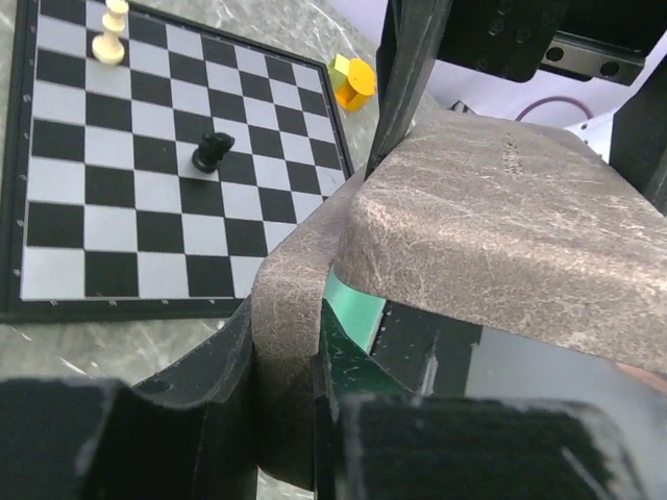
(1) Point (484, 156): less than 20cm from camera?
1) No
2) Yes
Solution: 2)
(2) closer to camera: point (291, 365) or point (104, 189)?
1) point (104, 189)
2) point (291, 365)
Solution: 2)
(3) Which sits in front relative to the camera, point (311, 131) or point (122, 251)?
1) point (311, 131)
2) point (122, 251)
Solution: 2)
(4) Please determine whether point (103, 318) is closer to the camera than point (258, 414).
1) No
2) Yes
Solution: 1)
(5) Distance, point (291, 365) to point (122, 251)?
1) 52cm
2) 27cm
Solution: 2)
